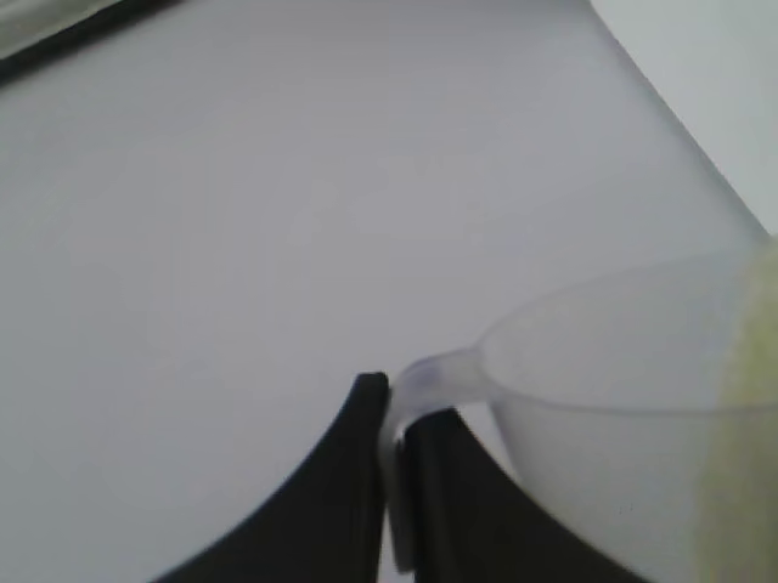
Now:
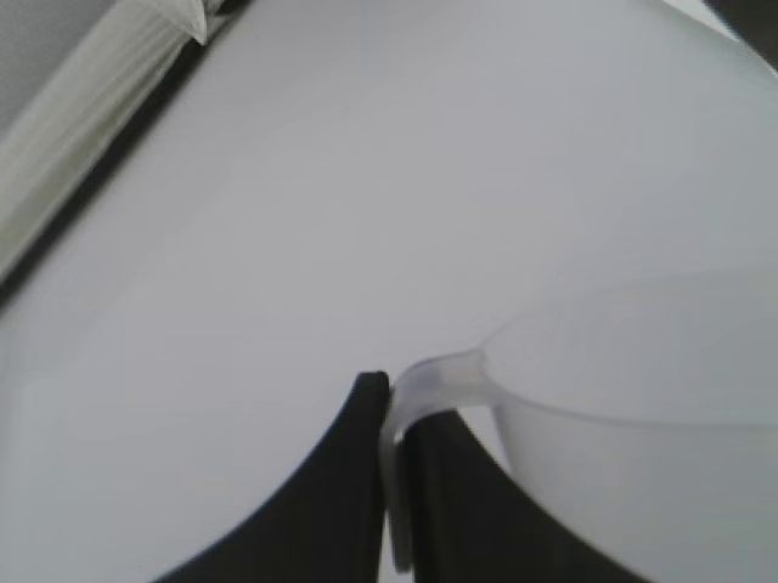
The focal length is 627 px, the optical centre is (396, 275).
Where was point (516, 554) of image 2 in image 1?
on the gripper
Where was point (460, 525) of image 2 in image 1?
on the gripper
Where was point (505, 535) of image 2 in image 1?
on the gripper
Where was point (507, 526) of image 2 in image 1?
on the gripper
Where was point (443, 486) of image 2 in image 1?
on the gripper
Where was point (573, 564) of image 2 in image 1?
on the gripper
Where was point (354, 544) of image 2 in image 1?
on the gripper
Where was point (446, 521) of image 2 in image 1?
on the gripper
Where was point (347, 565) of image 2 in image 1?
on the gripper
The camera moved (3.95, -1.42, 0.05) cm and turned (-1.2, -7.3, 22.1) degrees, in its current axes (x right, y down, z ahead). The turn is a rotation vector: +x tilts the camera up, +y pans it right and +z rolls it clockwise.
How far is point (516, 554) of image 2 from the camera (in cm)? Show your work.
In image 1: it moves with the camera, so can't triangulate
Estimated depth: about 6.6 cm
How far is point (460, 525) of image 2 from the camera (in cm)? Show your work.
In image 1: it moves with the camera, so can't triangulate
Estimated depth: about 7.2 cm
